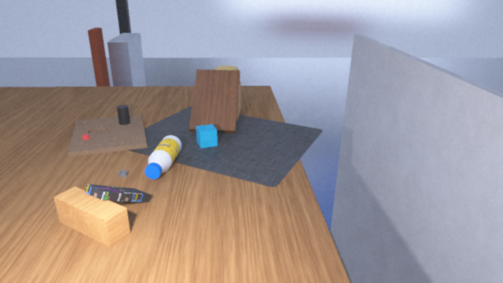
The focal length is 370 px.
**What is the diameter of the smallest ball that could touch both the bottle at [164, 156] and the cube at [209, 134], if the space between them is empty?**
50 mm

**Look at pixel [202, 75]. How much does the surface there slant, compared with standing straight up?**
46 degrees

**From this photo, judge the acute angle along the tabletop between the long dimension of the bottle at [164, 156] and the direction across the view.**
85 degrees

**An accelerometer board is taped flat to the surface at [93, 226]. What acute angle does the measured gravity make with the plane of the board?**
0 degrees

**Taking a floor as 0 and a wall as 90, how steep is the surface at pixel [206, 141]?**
90 degrees

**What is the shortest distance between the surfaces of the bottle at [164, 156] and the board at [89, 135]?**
53 mm

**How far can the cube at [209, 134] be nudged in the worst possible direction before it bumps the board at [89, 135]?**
117 mm

